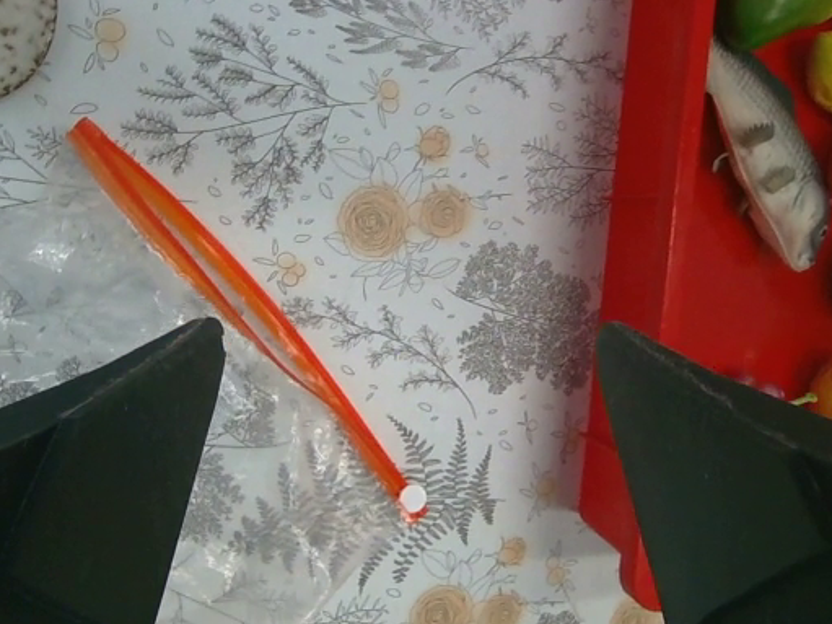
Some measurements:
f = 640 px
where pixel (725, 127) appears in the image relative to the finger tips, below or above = above
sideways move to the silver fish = right 22 cm
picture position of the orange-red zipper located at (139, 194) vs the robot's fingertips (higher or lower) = higher
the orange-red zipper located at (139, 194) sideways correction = left 12 cm
